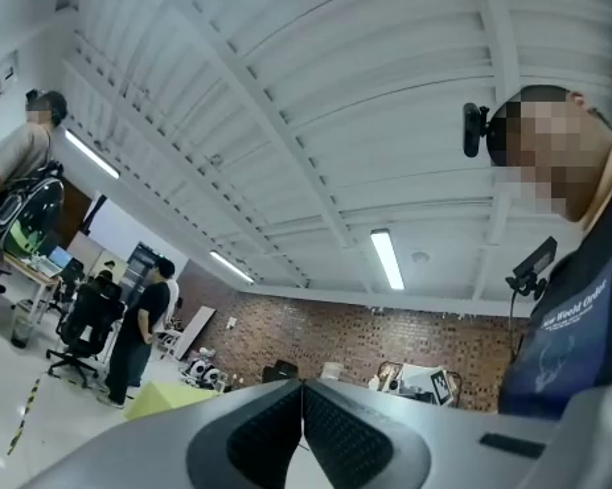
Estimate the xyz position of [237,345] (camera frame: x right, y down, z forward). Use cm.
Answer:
(-162.1, 233.9, 412.2)

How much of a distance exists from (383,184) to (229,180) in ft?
6.199

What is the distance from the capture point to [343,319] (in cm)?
332.3

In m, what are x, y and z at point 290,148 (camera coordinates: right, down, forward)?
(-0.135, -0.861, 1.744)

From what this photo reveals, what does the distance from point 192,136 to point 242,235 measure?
1961 mm

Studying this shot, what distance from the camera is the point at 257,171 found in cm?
229.1

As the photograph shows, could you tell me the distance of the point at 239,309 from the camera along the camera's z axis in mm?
4870

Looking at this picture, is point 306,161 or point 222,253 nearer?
point 306,161

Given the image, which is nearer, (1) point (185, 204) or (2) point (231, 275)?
(1) point (185, 204)

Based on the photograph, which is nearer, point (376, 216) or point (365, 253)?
point (376, 216)

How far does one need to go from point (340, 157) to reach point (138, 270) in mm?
9532

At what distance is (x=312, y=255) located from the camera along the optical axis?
3.436 meters

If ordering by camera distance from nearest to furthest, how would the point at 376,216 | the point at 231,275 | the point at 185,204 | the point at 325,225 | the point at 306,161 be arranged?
the point at 306,161 → the point at 376,216 → the point at 325,225 → the point at 185,204 → the point at 231,275

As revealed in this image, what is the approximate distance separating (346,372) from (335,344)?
0.522 m

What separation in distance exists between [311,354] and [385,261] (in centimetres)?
217.3

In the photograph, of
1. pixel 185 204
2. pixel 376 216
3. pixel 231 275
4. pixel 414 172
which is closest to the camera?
pixel 414 172

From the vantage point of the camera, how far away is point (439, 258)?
239.7 cm

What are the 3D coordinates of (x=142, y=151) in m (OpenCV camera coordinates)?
(-2.434, -1.519, 2.452)

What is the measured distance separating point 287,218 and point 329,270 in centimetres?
135.3

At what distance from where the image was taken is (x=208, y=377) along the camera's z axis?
11.572 ft

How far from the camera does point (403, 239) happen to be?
2.390 m

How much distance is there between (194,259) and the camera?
4.458 metres

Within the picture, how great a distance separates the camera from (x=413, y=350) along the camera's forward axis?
2.418 metres
